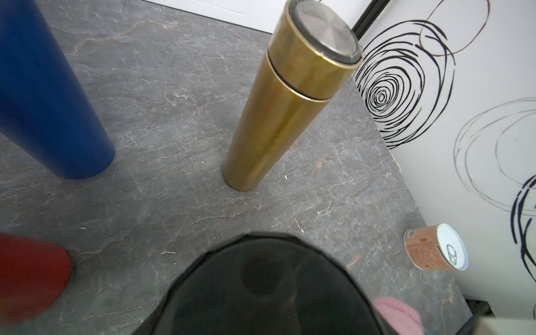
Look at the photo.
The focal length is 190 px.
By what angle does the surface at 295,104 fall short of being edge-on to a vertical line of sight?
Around 4 degrees.

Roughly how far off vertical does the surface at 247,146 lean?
Around 1 degree.

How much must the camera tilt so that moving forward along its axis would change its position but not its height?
Around 55 degrees.

